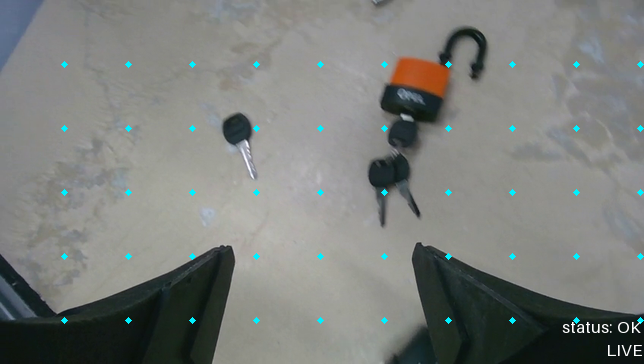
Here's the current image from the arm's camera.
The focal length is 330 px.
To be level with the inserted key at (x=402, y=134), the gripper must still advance 12.0 cm.
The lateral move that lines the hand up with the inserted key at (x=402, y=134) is 5.9 cm right.
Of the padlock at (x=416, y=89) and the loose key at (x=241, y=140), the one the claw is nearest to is the padlock.
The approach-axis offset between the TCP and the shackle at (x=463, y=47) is 18.2 cm.
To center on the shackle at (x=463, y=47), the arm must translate right.
